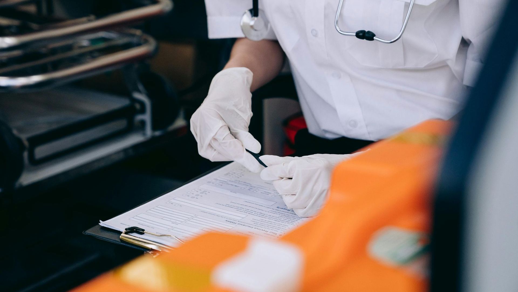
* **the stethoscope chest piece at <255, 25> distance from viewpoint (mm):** 1227
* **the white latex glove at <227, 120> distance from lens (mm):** 1163
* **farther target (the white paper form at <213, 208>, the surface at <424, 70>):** surface at <424, 70>
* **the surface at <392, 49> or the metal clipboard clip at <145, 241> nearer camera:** metal clipboard clip at <145, 241>
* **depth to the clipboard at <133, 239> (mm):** 925
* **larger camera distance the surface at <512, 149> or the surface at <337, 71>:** surface at <337, 71>
